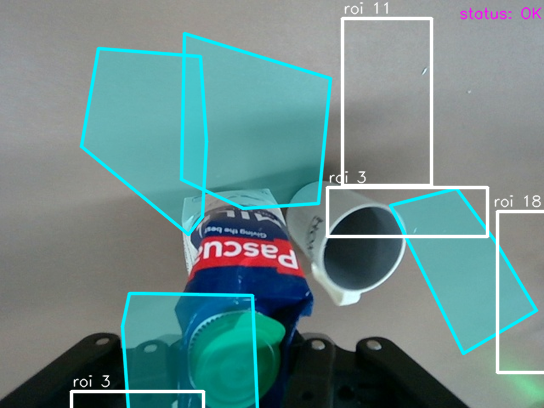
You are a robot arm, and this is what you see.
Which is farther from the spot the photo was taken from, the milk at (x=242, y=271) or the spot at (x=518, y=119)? the spot at (x=518, y=119)
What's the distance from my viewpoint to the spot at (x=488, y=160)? 415 millimetres
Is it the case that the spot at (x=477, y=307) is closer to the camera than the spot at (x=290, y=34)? no
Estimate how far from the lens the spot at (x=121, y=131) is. 286 millimetres
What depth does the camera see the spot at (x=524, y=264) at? 496 millimetres
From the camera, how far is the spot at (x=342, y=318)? 422 millimetres
